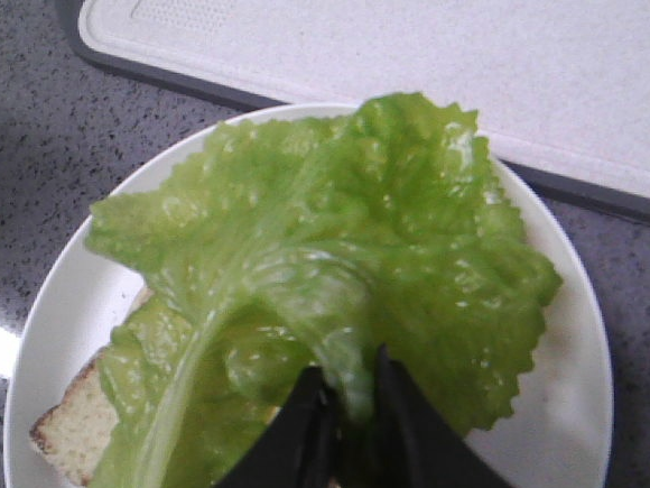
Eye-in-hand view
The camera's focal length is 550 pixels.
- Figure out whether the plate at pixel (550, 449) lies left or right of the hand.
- right
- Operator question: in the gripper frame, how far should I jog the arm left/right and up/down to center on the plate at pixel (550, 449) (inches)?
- right 2.1 in, down 1.2 in
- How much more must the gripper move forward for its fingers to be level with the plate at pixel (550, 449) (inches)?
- 1.0 in
